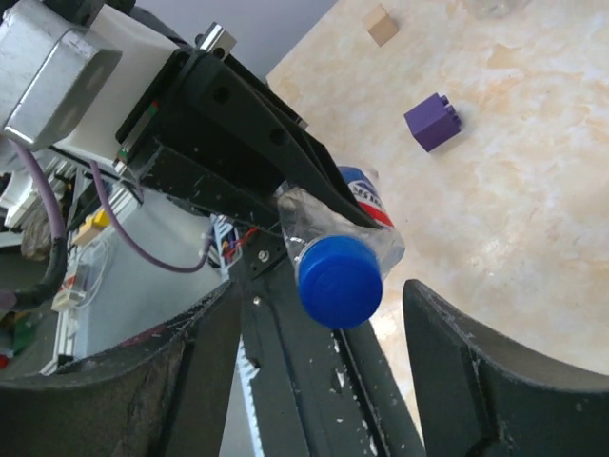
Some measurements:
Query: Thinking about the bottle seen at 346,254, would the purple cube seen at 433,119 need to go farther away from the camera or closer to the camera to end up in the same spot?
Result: closer
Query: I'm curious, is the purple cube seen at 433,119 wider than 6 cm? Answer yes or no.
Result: no
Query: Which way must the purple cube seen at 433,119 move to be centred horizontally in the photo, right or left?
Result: left
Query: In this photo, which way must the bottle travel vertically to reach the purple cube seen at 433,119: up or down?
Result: up
